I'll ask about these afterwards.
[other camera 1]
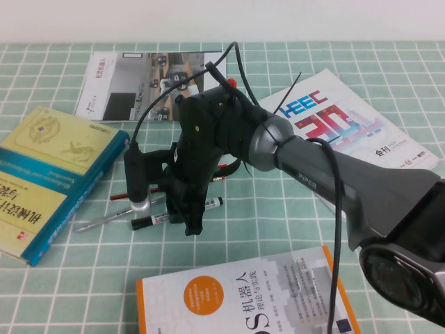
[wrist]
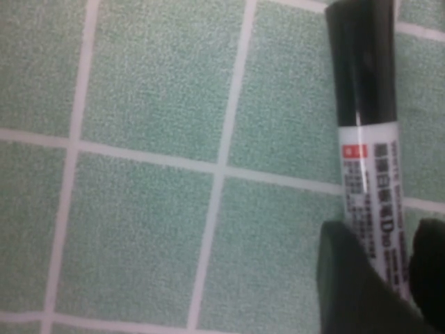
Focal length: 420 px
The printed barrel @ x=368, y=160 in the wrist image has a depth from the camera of 10.5 centimetres.
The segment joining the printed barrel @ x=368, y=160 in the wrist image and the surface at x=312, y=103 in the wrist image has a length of 2.2 centimetres.
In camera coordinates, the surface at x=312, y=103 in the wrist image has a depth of 11.6 centimetres.
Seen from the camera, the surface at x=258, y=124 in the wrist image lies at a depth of 11.4 centimetres.
